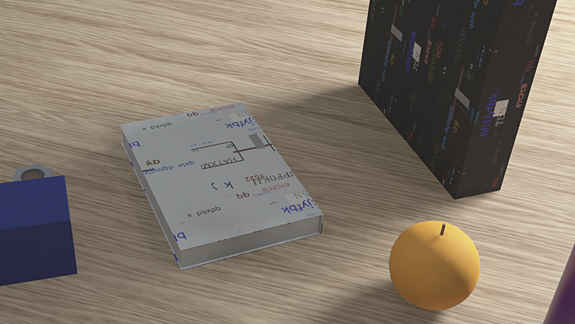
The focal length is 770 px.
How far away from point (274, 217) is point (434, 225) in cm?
13.6

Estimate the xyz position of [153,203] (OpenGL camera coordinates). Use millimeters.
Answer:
(-119, -37, -680)

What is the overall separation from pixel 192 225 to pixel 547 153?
1.267 ft

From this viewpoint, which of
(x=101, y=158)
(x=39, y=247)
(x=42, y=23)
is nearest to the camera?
(x=39, y=247)

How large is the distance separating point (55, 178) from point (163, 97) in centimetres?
23.5

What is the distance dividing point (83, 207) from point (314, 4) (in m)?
0.491

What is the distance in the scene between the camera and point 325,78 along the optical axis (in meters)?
0.885

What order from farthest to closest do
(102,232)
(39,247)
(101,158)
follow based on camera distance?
(101,158) → (102,232) → (39,247)

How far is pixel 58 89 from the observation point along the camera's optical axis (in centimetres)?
82.7

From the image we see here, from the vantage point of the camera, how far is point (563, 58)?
3.157 ft

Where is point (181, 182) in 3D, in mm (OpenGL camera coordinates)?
(-93, -18, -678)

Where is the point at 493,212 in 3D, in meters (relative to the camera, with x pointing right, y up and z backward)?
(0.190, -0.047, -0.711)

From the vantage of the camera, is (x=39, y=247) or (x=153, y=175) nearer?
(x=39, y=247)

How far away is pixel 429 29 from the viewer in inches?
28.04

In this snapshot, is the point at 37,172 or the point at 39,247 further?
the point at 37,172

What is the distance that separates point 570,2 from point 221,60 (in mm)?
535

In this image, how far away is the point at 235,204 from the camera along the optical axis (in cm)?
66.0

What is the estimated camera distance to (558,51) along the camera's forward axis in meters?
0.978

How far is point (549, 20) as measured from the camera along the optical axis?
2.064 ft

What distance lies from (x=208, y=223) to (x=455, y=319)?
21.3 centimetres

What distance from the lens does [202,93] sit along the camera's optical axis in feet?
2.758

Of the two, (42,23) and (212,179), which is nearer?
(212,179)

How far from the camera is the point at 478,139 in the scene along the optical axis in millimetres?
683
